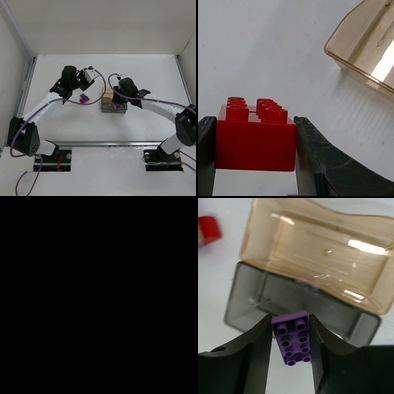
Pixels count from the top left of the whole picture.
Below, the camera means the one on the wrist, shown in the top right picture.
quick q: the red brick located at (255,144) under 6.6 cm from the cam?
no
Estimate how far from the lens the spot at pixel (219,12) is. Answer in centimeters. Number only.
39.5
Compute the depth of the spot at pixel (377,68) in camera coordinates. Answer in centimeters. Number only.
33.0
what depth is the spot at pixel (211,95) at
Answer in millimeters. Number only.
376
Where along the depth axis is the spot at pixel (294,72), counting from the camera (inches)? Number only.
13.9
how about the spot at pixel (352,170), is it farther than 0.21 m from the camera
no
